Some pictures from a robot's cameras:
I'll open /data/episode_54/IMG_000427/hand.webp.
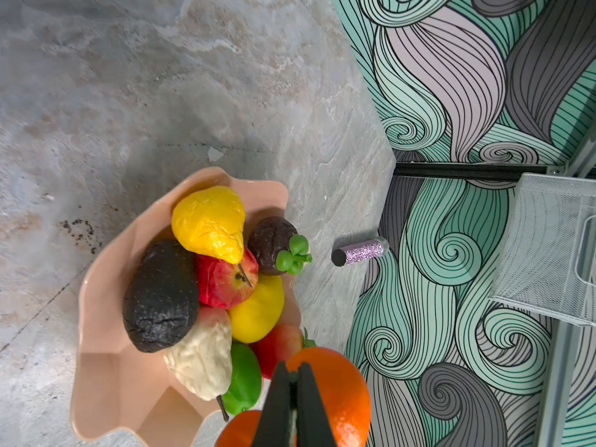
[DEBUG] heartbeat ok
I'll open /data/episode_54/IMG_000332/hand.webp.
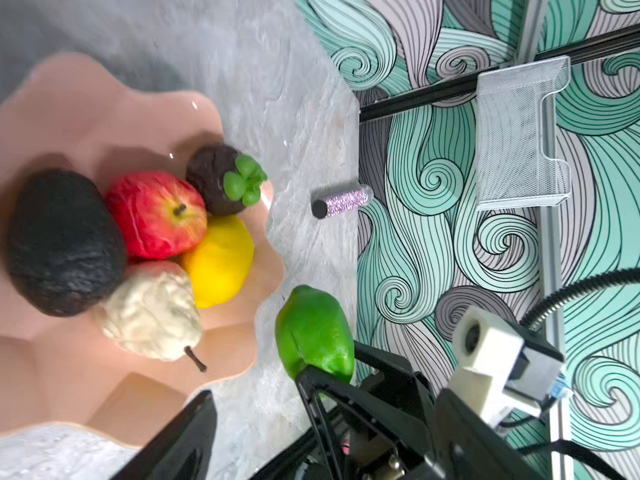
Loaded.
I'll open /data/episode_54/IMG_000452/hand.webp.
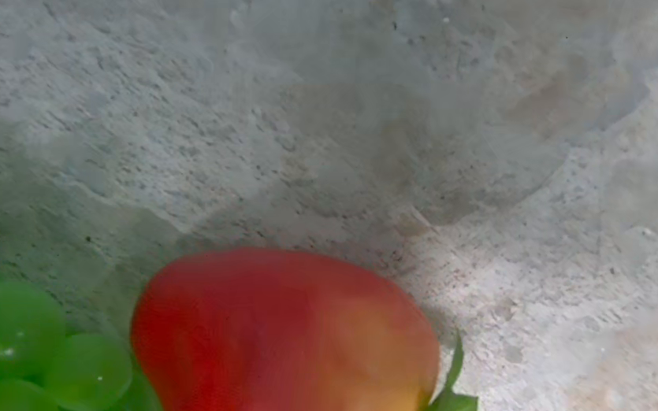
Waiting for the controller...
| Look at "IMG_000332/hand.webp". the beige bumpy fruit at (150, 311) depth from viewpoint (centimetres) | 18.3 |
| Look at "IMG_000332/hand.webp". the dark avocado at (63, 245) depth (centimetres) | 15.0 |
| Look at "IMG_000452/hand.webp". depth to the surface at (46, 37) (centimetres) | 14.7 |
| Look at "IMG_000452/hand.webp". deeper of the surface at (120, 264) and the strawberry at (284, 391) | surface at (120, 264) |
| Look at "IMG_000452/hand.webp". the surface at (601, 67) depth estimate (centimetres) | 13.2 |
